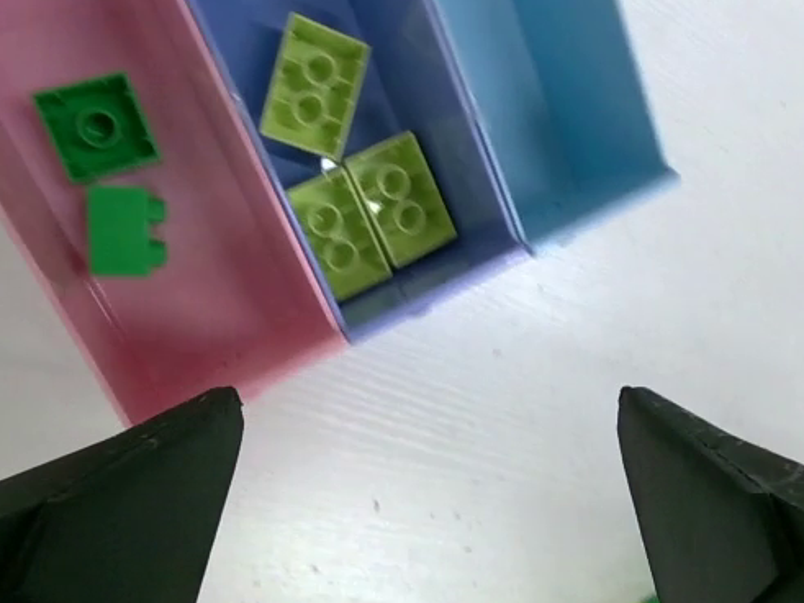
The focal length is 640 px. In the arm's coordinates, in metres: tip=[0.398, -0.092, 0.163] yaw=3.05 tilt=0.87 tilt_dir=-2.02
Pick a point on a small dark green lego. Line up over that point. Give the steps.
Small dark green lego: at (94, 118)
Where the gripper would land: (312, 340)
Offset right in the picture: about -0.080 m
Offset up in the picture: about 0.086 m
Picture right, in the arm's axes = (cos(yaw), sin(yaw)) = (cos(3.05), sin(3.05)) = (-0.996, 0.091)
Picture up, in the arm's axes = (-sin(yaw), cos(yaw)) = (-0.091, -0.996)
Move = offset right * picture right + offset up * picture up = -0.080 * (-0.996, 0.091) + 0.086 * (-0.091, -0.996) = (0.072, -0.093) m
Target = tip + move = (0.398, -0.092) + (0.072, -0.093) = (0.470, -0.185) m
Distance to move = sqrt(0.072^2 + (-0.093)^2) = 0.118 m
Lined up before moving (within 0.02 m)? 0.118 >= 0.02, so no
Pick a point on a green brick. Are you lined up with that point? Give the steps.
Green brick: at (320, 68)
Where the gripper would land: (312, 340)
Offset right in the picture: about 0.001 m
Offset up in the picture: about 0.111 m
Picture right, in the arm's axes = (cos(yaw), sin(yaw)) = (cos(3.05), sin(3.05)) = (-0.996, 0.091)
Picture up, in the arm's axes = (-sin(yaw), cos(yaw)) = (-0.091, -0.996)
Move = offset right * picture right + offset up * picture up = 0.001 * (-0.996, 0.091) + 0.111 * (-0.091, -0.996) = (-0.011, -0.110) m
Target = tip + move = (0.398, -0.092) + (-0.011, -0.110) = (0.387, -0.202) m
Distance to move = sqrt((-0.011)^2 + (-0.110)^2) = 0.111 m
Lined up (within 0.02 m)? 0.111 >= 0.02, so no
